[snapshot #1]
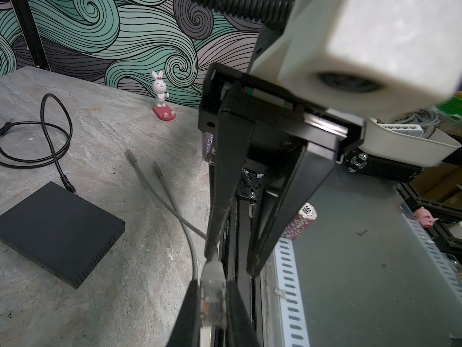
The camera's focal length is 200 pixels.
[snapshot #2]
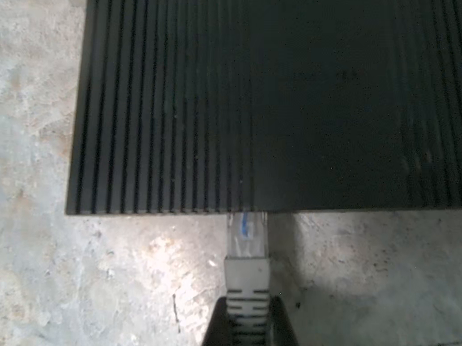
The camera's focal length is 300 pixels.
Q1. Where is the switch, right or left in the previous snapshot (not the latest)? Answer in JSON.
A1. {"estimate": "left"}

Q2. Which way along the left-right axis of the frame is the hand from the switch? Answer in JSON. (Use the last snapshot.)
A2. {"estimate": "left"}

